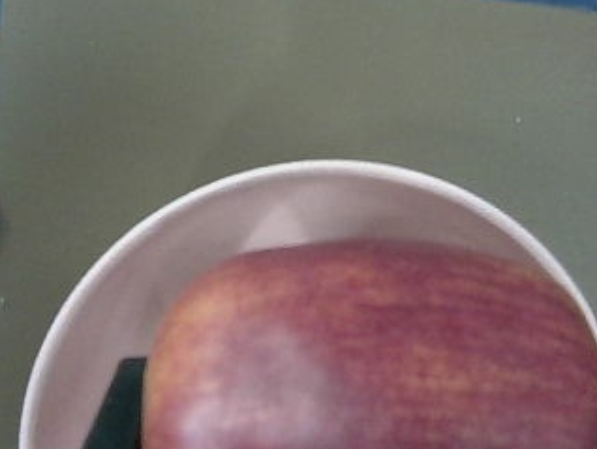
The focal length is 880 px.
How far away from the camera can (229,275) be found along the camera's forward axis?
5.29 inches

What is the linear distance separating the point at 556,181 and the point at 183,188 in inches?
3.72

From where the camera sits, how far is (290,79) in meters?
0.214

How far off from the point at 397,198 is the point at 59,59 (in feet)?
0.292

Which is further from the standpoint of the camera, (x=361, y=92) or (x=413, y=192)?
(x=361, y=92)

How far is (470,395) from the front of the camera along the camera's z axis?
114 mm

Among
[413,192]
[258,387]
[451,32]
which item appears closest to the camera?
[258,387]

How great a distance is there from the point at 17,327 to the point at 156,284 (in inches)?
2.24

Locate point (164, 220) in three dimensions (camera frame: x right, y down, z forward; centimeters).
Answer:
(-2.7, -0.1, 17.9)

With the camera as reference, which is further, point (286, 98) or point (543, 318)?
point (286, 98)

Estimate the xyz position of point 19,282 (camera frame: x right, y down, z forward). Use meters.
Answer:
(-0.070, 0.014, 0.220)

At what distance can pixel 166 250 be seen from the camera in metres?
0.182

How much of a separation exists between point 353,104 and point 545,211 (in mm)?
57

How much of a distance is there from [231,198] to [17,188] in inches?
2.57

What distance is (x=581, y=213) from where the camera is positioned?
22.6cm

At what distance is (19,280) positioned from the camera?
0.220m

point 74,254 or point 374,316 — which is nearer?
point 374,316

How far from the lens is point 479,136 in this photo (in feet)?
0.721

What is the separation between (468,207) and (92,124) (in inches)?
3.62

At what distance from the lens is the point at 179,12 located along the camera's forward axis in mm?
209

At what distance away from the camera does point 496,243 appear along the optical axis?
0.665 ft

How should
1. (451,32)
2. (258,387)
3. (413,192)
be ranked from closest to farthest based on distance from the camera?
(258,387)
(413,192)
(451,32)

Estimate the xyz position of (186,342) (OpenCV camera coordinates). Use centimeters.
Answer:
(-1.6, 1.7, 12.7)
